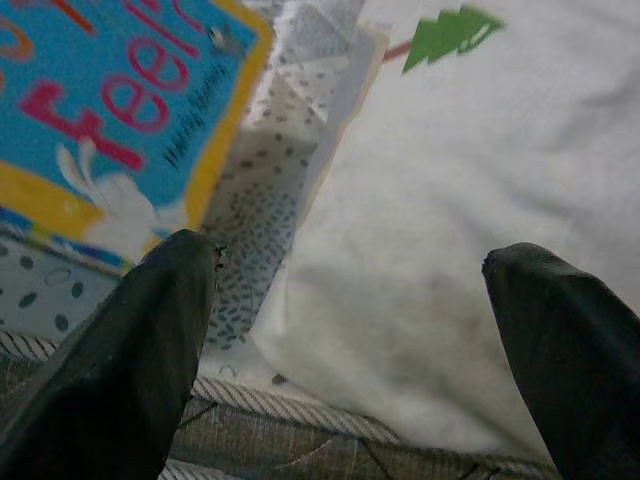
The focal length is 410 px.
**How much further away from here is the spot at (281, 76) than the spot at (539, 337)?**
267mm

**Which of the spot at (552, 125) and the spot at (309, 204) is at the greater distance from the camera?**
the spot at (309, 204)

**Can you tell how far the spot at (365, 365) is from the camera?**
175mm

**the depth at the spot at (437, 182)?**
154mm

